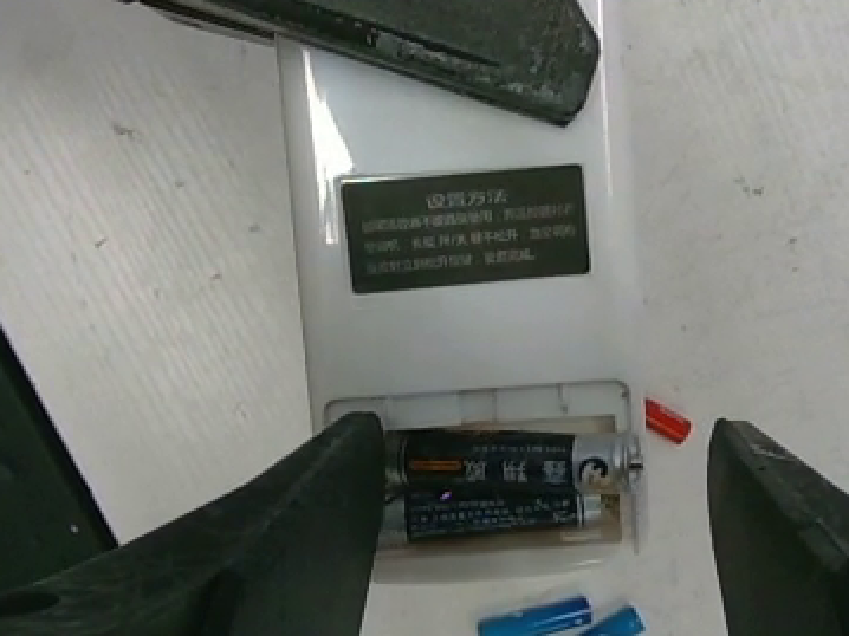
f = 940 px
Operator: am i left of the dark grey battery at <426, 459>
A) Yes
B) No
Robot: B
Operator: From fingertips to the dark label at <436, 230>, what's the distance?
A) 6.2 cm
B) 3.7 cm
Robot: B
